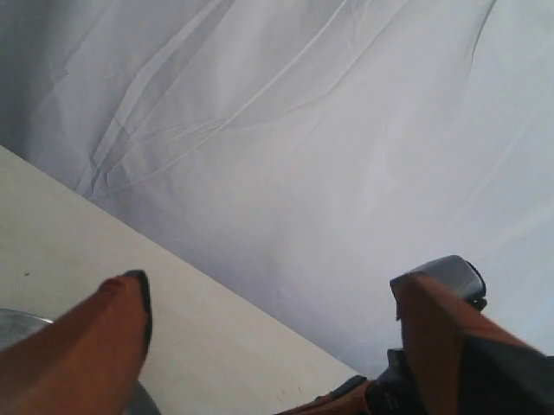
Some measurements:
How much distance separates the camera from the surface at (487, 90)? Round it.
71 cm
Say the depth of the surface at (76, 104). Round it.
60 cm
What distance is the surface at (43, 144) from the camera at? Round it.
61 cm
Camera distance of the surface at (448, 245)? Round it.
80 cm
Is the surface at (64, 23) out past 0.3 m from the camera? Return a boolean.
true
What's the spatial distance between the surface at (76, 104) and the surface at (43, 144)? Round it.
8 cm
